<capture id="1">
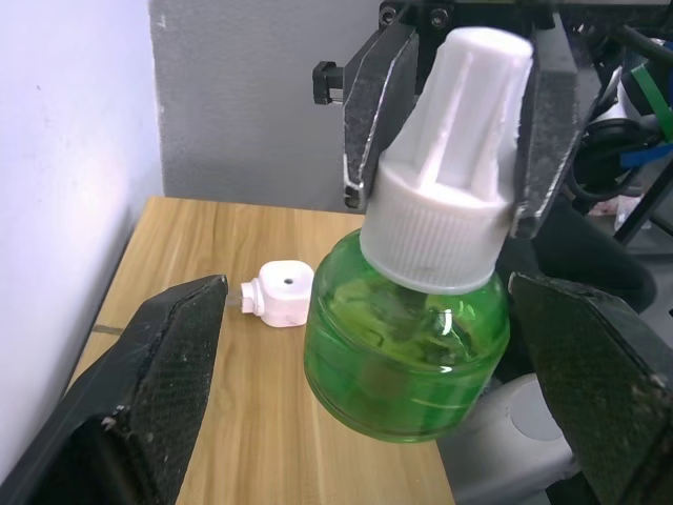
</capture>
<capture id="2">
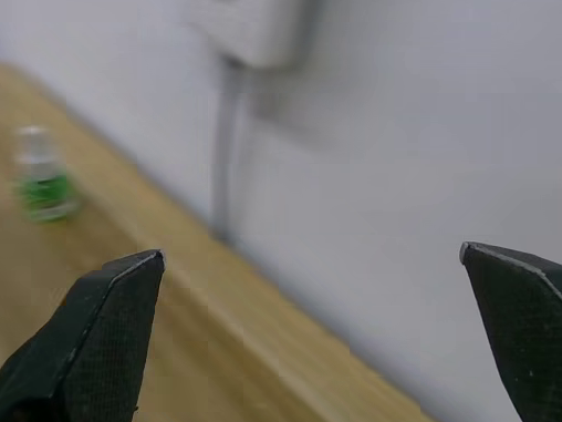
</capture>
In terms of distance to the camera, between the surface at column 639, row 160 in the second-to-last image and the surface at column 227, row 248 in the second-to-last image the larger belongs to the surface at column 227, row 248 in the second-to-last image.
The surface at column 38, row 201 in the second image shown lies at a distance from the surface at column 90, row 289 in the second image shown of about thirty-eight centimetres.
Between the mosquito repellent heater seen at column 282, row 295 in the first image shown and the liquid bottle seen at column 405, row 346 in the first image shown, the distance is thirty-one centimetres.
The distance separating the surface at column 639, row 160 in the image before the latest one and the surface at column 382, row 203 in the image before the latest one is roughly twenty-eight centimetres.
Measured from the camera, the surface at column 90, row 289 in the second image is seven centimetres away.
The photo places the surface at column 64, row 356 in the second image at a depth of six centimetres.
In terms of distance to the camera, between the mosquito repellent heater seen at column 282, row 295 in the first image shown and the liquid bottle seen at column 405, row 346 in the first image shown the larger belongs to the mosquito repellent heater.
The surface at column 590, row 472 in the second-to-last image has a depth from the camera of seven centimetres.
